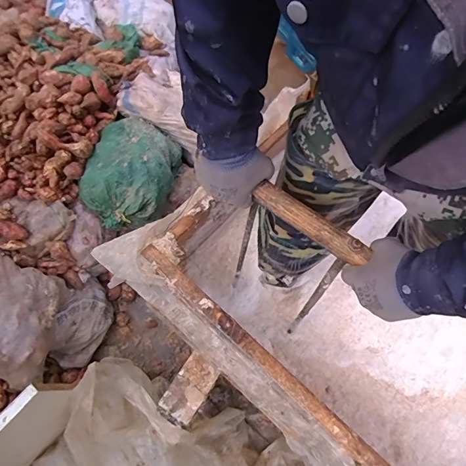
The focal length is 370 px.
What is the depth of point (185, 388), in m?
1.264
